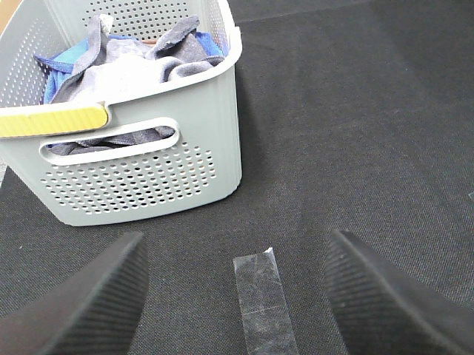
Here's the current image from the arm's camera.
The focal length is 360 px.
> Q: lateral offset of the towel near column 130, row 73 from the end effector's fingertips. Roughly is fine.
Approximately 5 inches to the left.
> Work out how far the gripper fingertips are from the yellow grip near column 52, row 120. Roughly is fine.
9 inches.
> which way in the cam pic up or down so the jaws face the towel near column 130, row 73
Nudge it up.
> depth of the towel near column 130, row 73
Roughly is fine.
17 inches from the camera.
